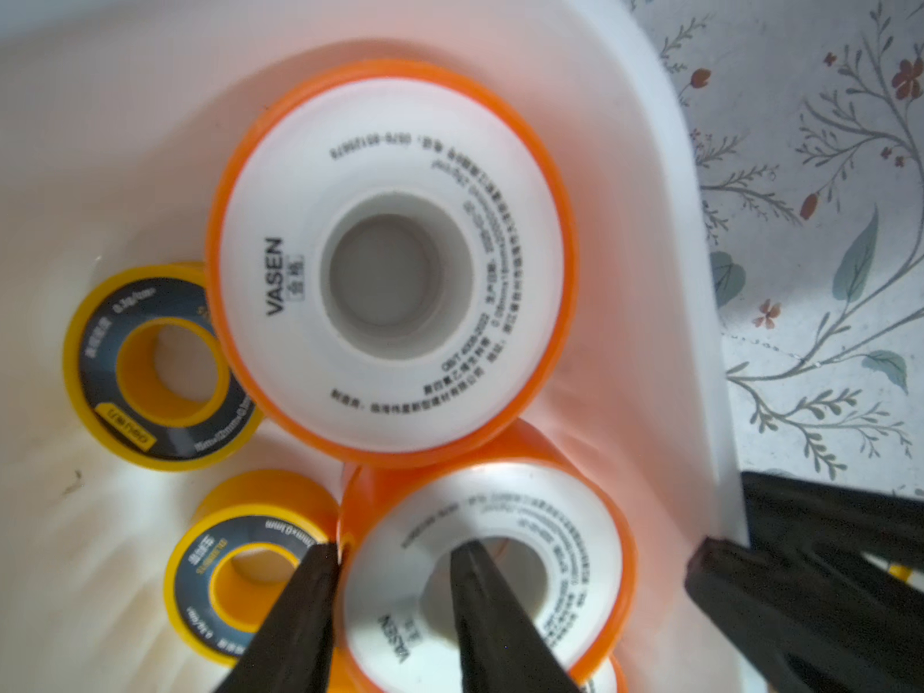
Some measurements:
To land the fingertips on the orange-rimmed spool at [392, 169], translate the gripper 0.1 inches left, 3.3 inches up and 0.4 inches forward.
According to the wrist camera, the black-faced yellow roll at [168, 431] sits relative to the claw's center line at 0.7 inches up.
The black-faced yellow roll at [168, 431] lies ahead of the gripper tips, along the gripper axis, by 1.0 inches.
To grasp the black-faced yellow roll at [168, 431], the jaws have to slide left.
